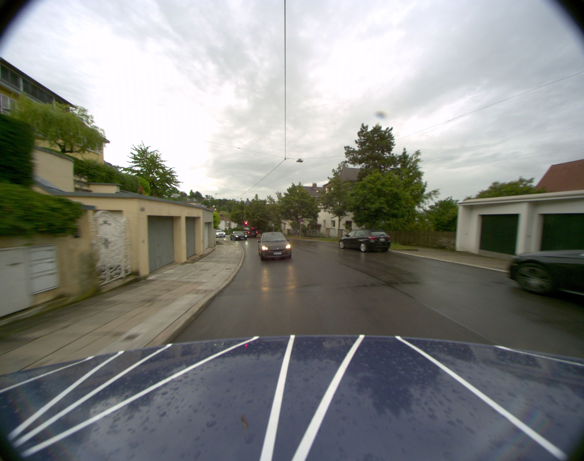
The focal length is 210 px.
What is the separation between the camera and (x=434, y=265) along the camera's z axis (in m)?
9.12

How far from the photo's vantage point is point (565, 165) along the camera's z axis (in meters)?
20.9

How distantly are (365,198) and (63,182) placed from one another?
16.7 meters

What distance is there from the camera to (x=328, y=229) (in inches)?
1226

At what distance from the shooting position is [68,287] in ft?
13.3

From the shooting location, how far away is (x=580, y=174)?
756 inches

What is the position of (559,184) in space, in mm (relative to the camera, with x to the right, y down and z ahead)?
(26413, -4840, 20361)

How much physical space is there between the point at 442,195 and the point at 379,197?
276 inches

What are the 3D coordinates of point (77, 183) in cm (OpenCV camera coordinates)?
(-1110, -254, 1055)

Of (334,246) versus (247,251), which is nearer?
(247,251)

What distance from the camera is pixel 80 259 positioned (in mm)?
4383

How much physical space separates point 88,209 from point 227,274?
4.58 m

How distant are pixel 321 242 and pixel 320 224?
15.9 meters

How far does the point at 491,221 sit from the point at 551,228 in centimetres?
259

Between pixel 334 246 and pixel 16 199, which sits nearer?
pixel 16 199

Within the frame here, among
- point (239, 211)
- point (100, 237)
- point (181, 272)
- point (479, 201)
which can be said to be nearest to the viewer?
point (100, 237)

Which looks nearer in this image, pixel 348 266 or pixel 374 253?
pixel 348 266

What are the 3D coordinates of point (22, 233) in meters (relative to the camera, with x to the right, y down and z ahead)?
(-4.30, 0.01, 3.26)

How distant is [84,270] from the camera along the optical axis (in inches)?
174

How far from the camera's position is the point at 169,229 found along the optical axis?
8.66 metres

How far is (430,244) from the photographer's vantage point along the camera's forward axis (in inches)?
609

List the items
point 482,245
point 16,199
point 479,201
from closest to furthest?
point 16,199
point 482,245
point 479,201

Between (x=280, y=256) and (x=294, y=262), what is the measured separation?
2.60 ft
